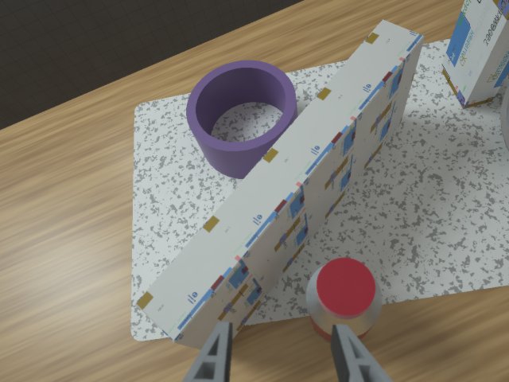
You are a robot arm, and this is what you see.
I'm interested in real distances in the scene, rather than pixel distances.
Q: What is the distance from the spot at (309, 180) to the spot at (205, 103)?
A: 160 mm
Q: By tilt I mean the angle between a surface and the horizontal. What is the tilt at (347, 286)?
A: 0 degrees
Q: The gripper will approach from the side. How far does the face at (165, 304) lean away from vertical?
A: 90 degrees
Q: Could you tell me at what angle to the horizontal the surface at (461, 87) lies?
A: 90 degrees
